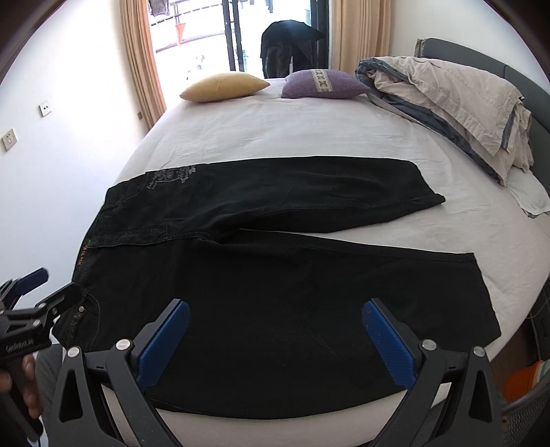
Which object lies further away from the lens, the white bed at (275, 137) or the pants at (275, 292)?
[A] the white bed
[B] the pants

A

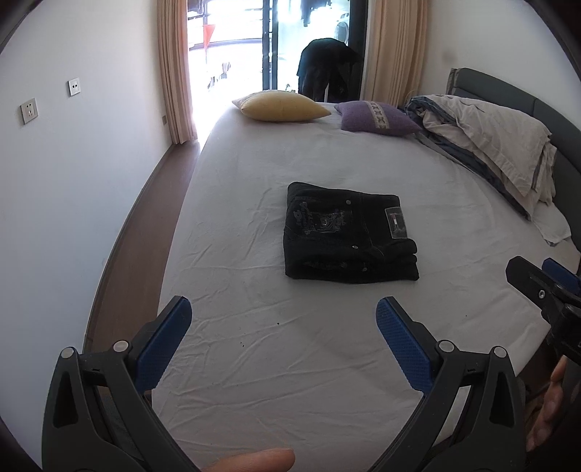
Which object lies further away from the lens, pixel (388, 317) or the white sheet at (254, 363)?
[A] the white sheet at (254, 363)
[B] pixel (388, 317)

A

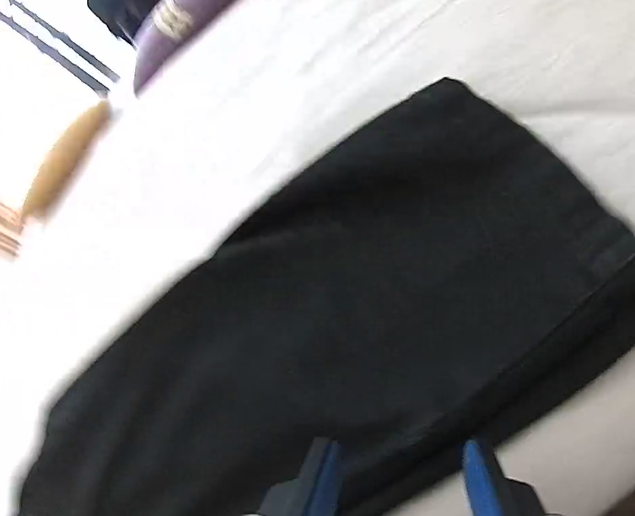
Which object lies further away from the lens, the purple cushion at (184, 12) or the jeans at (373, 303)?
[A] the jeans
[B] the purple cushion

B

